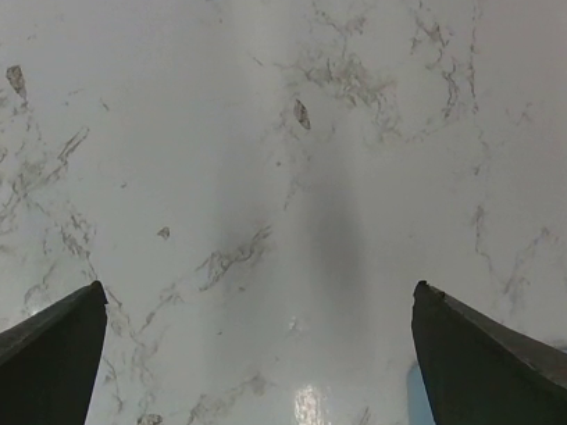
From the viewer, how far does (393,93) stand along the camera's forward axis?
250 millimetres

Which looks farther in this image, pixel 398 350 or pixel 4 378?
pixel 398 350

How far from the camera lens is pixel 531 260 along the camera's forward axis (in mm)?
247

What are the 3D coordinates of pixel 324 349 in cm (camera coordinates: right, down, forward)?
(1.8, 6.0, 23.6)

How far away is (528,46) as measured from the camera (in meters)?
0.26

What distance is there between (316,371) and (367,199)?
0.08 metres

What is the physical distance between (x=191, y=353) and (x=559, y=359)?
0.17m

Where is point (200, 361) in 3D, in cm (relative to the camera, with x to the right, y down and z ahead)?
(-3.6, 6.4, 23.2)

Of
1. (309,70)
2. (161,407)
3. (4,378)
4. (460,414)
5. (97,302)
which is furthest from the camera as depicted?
(309,70)

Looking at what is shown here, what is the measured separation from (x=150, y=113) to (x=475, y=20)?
0.16m

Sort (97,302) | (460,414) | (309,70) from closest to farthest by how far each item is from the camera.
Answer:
(460,414), (97,302), (309,70)

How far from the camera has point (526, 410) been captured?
3.42 inches

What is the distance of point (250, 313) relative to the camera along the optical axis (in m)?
0.23

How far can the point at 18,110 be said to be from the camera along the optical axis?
0.777 feet

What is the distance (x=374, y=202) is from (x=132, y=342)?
0.401ft

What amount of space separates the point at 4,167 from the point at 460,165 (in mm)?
203

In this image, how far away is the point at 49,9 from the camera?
0.796 feet

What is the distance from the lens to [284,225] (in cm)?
24.0

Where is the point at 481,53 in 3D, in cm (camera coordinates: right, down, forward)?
(9.1, -7.4, 25.5)

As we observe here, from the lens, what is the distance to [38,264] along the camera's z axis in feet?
0.76

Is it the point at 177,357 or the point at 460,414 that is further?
the point at 177,357

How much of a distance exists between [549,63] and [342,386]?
0.18 meters

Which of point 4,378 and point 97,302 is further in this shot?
point 97,302
